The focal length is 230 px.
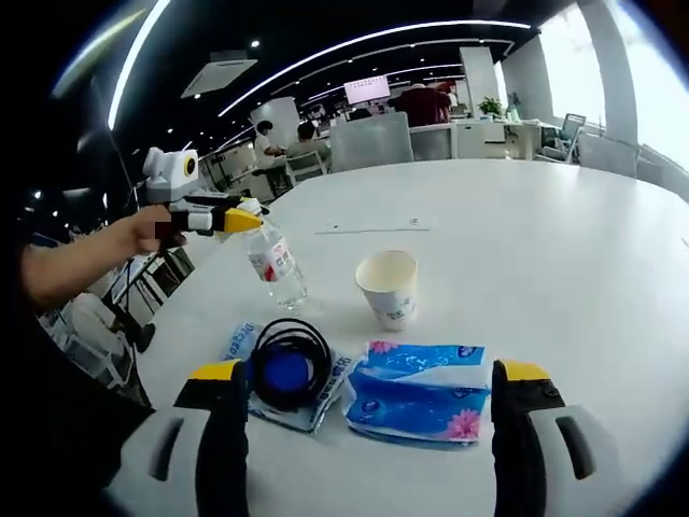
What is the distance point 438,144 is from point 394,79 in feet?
16.383

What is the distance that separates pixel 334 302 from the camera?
1.188ft

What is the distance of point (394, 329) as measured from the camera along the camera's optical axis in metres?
0.284

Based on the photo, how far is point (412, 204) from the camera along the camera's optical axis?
0.590 m

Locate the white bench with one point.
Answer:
(560,259)

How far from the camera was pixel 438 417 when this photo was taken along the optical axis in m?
0.163

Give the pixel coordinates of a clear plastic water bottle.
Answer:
(271,267)

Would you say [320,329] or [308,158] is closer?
[320,329]

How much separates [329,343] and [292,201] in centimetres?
74.0

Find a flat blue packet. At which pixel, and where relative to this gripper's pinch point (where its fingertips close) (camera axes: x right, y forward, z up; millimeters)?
(247, 349), offset (-199, 184, -86)

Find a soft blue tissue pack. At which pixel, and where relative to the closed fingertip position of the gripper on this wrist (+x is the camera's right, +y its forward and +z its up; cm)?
[420, 388], offset (4.0, 4.9, -5.8)

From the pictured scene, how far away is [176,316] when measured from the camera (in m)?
0.443

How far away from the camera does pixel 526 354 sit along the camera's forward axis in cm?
20.2

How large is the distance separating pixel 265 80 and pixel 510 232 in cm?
518.5

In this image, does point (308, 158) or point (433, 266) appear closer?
point (433, 266)

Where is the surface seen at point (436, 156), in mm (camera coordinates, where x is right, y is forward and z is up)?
(451, 1249, 651)

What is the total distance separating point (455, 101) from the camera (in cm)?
404.8

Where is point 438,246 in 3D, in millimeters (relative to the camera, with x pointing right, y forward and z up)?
(142, 414, 30)

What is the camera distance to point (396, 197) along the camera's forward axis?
647 millimetres

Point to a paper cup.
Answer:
[389, 287]

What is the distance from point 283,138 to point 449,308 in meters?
5.599

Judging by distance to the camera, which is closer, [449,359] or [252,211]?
[449,359]
